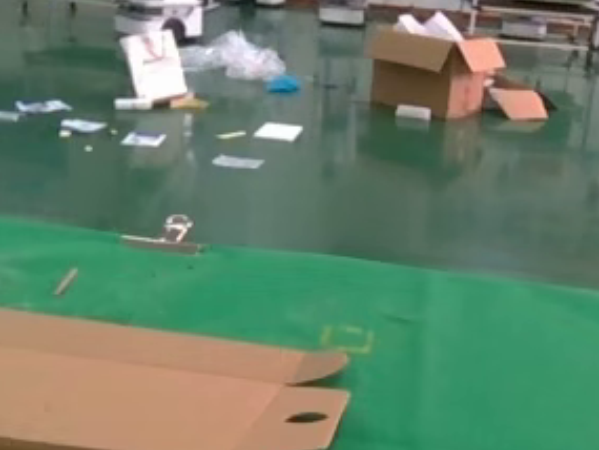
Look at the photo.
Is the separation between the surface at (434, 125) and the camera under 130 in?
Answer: no
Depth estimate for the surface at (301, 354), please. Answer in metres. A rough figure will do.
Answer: 0.60 m
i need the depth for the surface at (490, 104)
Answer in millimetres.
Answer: 4624 mm
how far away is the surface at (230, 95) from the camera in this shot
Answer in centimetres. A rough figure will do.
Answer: 460 cm
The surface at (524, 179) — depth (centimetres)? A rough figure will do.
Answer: 358 cm
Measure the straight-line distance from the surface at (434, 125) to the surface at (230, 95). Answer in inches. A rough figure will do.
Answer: 45 in
